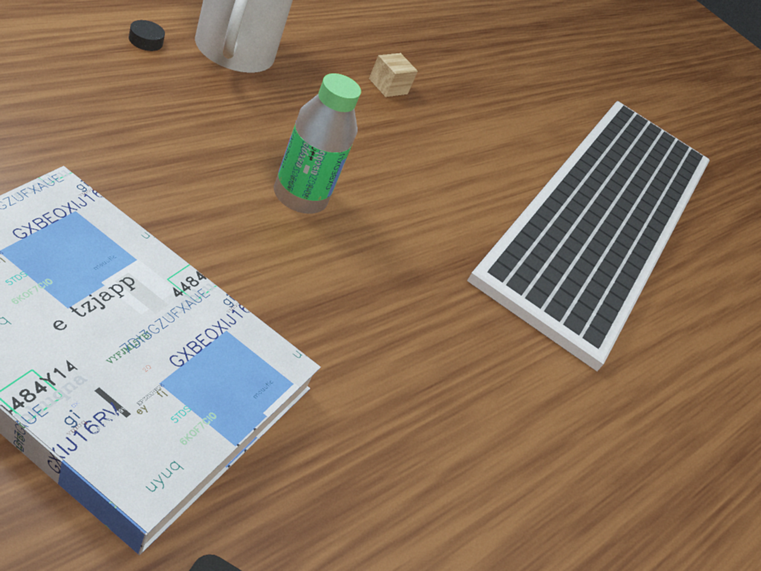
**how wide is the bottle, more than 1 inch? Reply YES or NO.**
YES

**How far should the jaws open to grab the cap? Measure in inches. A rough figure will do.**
1

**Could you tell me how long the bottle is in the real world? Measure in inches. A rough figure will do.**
5

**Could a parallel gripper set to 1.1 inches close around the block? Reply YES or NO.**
NO

